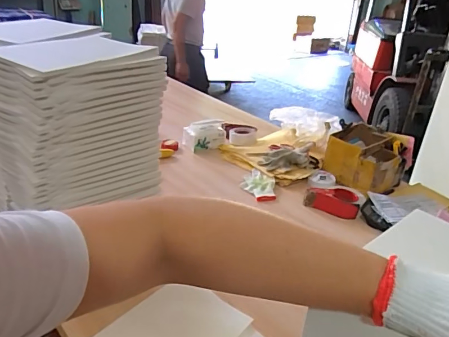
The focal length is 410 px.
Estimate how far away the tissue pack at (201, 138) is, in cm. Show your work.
Edges: (182, 138), (226, 138)
Physical span ≈ 16.9 cm
Span in the image = 226 − 182 = 44 px
Distance from the camera = focal length × physical span ÷ span in the image = 410 × 16.9 ÷ 44 = 157.5 cm
